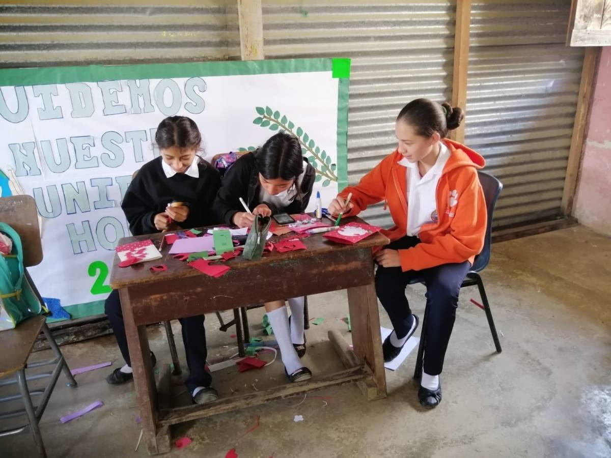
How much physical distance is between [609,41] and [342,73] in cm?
227

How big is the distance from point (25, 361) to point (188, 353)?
0.72 meters

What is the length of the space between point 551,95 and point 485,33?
100cm

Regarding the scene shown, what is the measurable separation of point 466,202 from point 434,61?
196cm

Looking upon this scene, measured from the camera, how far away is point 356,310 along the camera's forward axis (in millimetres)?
2414

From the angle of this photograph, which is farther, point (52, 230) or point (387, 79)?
point (387, 79)

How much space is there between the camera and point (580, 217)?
4547mm

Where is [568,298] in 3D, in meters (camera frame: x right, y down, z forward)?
(1.85, 0.49, 3.20)

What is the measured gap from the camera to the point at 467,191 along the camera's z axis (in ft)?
6.99

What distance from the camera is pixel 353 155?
3.62m

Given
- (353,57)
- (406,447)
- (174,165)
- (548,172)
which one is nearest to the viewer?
(406,447)

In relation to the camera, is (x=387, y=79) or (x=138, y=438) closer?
(x=138, y=438)

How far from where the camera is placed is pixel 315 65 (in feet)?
10.4

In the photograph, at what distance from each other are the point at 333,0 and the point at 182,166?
174 centimetres

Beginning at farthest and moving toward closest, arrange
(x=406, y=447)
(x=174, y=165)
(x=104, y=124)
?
(x=104, y=124) → (x=174, y=165) → (x=406, y=447)

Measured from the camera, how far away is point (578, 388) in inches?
91.1

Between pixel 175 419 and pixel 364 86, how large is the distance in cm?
263

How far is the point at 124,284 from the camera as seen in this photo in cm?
172

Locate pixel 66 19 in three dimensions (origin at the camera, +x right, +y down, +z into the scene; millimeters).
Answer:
(-1428, -1255, 2723)

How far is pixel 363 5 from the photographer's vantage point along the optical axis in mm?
3299

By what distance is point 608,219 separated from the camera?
428 centimetres

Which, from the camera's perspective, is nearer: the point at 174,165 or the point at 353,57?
the point at 174,165

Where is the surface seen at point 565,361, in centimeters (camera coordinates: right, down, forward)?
(144, 74, 253)
